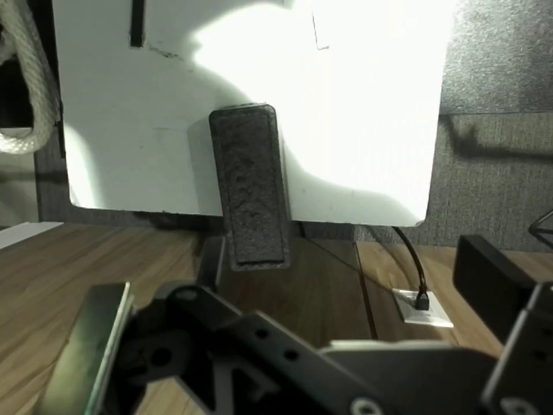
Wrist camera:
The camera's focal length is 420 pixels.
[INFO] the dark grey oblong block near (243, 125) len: 123 mm
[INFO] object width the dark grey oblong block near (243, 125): 48 mm
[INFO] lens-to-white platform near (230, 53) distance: 320 mm
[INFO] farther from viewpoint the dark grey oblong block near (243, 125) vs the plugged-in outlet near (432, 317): The plugged-in outlet
